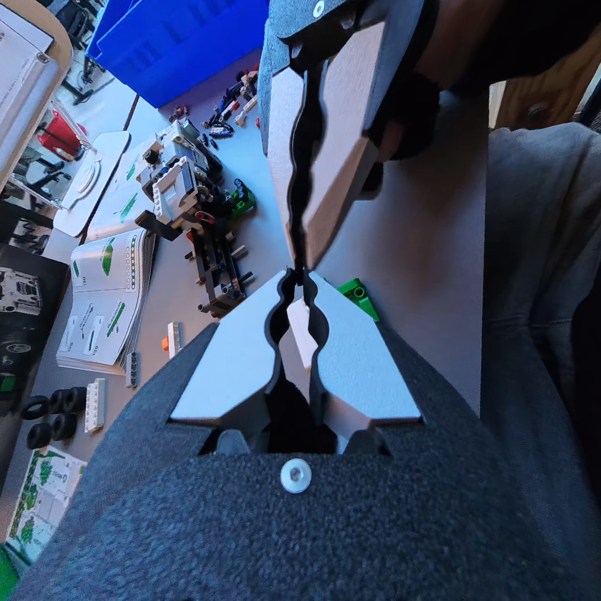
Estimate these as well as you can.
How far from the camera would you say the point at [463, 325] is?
about 15.5 cm
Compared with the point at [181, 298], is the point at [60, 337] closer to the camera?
no
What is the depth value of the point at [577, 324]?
about 21.8 cm
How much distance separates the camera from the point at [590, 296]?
about 21.2 cm
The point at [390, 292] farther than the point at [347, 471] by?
about 13.0 cm
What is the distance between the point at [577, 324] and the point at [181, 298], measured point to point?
about 38.0 cm
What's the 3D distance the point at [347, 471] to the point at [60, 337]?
about 51.7 cm
